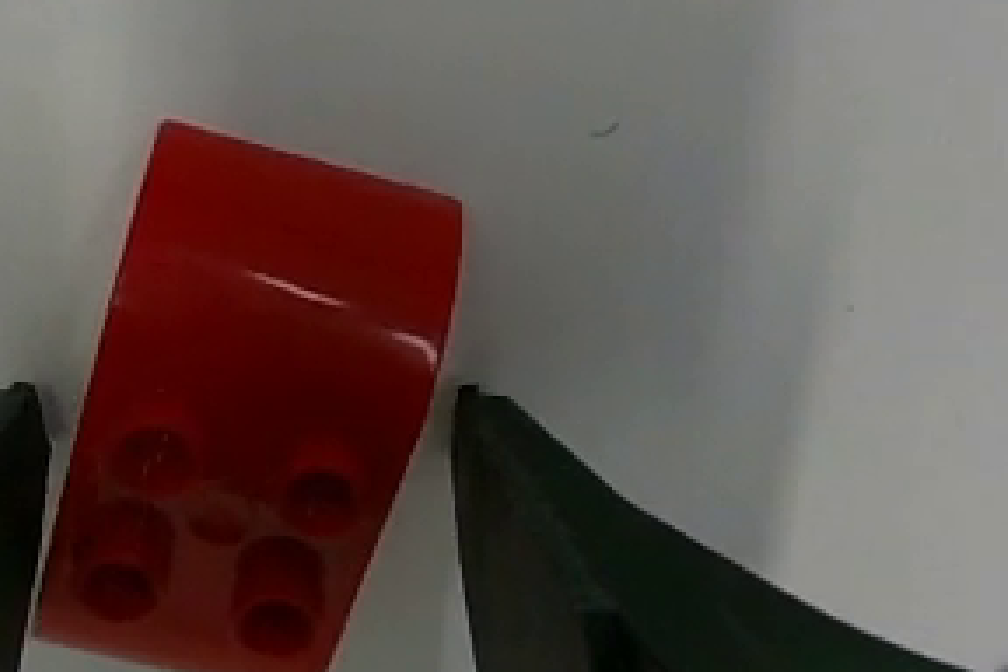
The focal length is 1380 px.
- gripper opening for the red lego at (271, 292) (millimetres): 31
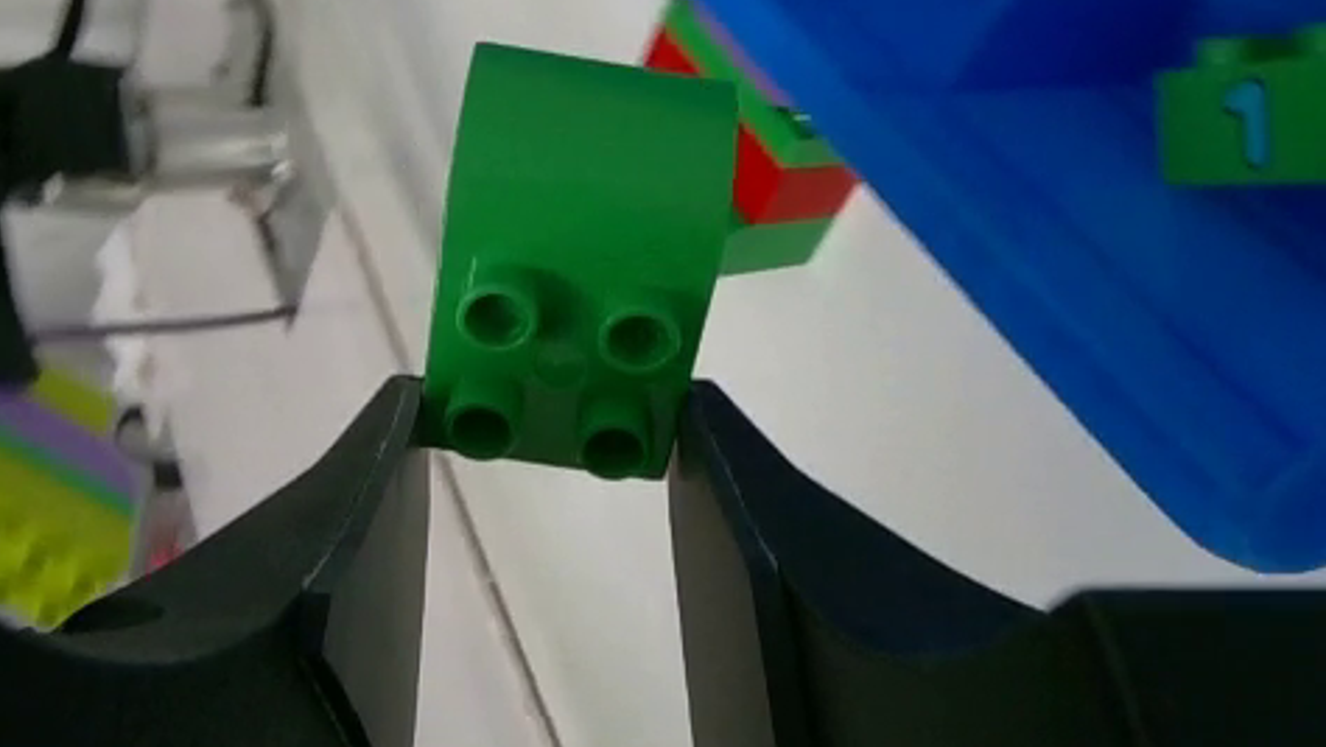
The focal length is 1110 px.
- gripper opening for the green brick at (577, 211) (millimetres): 29
